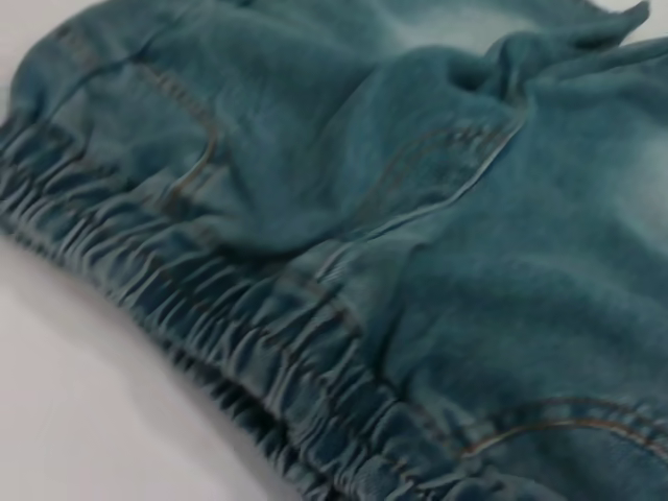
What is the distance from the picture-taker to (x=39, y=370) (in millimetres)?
232
